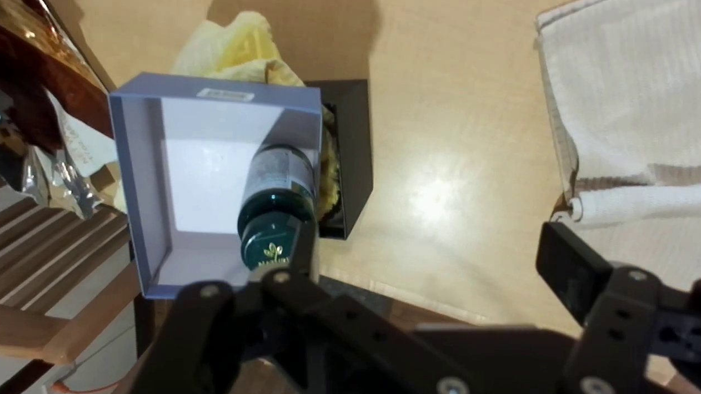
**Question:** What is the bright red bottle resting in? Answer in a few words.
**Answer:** The bottle is dark green; it's in an open box.

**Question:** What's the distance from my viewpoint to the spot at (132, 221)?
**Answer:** 281 millimetres

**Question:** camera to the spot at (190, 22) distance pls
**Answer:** 427 millimetres

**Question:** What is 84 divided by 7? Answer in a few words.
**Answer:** It is 12.

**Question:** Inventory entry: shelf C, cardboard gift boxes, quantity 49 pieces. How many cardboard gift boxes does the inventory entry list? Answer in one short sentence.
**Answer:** The entry lists 49 pieces.

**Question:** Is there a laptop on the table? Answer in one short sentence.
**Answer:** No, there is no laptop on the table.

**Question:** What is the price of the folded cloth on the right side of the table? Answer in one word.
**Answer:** Unknown

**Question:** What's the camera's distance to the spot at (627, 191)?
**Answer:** 355 millimetres

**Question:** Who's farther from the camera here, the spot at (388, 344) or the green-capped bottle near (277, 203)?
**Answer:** The green-capped bottle near (277, 203)

